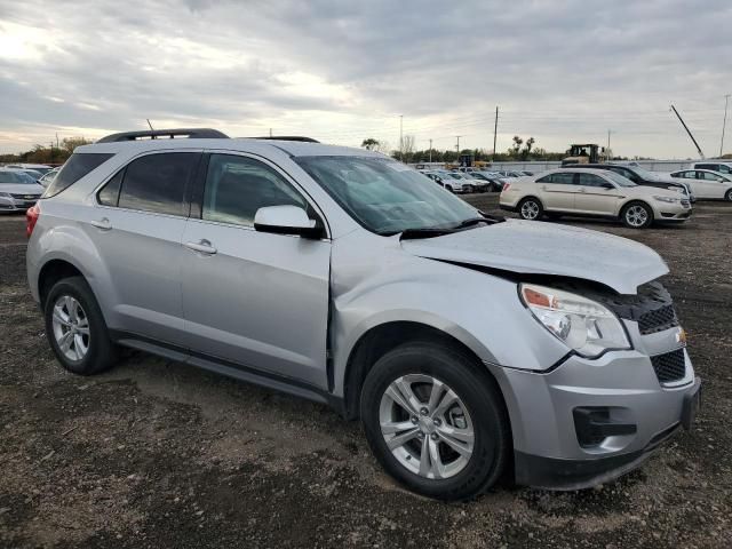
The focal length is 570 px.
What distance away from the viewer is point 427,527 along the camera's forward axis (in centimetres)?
255

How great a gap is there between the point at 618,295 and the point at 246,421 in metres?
2.34

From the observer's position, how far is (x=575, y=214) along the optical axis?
1589 centimetres

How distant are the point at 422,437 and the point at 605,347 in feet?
3.11

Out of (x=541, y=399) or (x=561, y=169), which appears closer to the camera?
(x=541, y=399)

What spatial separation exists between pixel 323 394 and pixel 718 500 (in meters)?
2.01

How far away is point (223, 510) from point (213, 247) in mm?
1462

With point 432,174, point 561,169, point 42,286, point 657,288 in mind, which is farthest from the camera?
point 432,174

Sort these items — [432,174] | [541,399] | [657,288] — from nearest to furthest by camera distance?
1. [541,399]
2. [657,288]
3. [432,174]

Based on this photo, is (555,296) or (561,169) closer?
(555,296)

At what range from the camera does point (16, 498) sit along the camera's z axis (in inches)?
111

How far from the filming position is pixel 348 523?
2.61 metres

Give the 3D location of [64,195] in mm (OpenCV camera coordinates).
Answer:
(-2288, -604, 4316)

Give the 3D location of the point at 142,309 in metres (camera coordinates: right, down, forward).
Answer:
(-1.50, 0.23, 3.80)

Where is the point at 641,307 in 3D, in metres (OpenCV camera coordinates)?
(1.24, 0.15, 2.56)

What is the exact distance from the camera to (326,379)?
303 cm

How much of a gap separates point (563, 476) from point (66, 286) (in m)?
3.63

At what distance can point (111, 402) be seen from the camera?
393cm

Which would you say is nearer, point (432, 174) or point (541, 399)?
point (541, 399)

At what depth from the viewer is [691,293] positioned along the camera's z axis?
7066mm

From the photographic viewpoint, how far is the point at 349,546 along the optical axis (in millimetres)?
2453

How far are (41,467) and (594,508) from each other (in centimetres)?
288

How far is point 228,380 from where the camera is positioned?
14.0 feet
